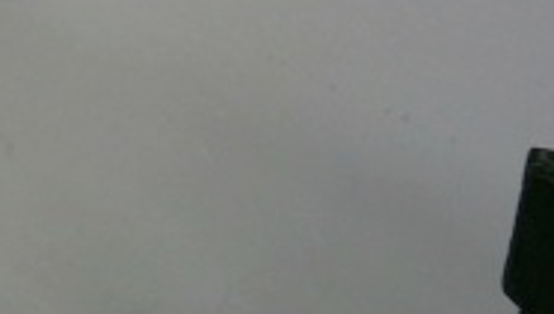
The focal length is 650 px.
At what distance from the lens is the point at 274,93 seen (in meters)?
0.204

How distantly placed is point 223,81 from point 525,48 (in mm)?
100

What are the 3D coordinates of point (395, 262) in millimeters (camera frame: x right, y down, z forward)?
(28, 26, 169)

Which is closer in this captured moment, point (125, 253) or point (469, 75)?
point (125, 253)

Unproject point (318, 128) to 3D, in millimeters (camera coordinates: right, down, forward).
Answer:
(11, -8, 197)

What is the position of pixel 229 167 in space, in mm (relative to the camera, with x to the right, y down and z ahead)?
(-14, 3, 183)

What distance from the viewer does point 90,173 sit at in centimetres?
17.7

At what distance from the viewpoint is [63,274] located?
0.155 metres

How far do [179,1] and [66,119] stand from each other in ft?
0.226

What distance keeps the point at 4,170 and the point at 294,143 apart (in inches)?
3.31

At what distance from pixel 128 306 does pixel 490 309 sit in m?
0.084

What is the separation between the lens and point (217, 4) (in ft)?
0.762

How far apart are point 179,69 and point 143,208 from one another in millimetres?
57

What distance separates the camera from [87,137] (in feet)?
0.608

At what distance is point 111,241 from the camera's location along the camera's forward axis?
0.163 meters

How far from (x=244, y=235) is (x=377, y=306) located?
36 mm

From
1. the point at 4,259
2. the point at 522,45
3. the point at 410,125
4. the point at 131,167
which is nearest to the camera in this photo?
the point at 4,259

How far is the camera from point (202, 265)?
0.162 m

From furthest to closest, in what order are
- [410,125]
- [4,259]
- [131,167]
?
[410,125] → [131,167] → [4,259]

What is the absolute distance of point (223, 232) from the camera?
6.66 inches

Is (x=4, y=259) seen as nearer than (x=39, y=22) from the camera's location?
Yes

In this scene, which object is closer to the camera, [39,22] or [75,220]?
[75,220]

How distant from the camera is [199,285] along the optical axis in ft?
0.520
